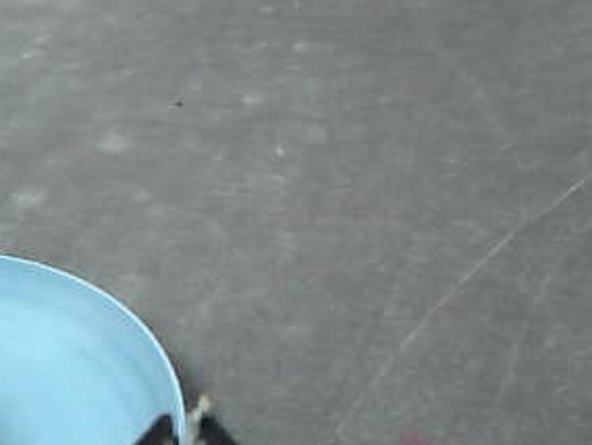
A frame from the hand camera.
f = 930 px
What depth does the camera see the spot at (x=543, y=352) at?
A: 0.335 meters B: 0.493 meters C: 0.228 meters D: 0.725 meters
A
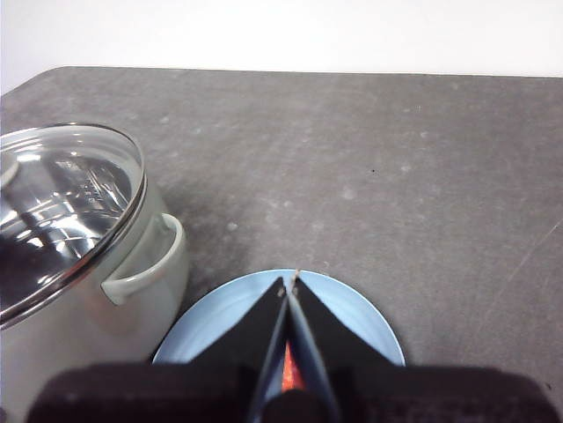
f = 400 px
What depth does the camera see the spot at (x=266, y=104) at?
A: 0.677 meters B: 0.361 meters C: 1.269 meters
A
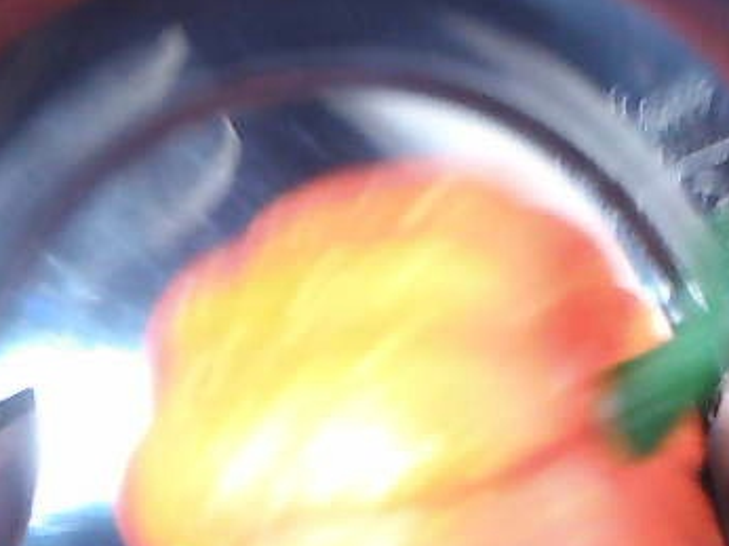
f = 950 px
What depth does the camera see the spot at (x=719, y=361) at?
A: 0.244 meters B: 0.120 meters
B
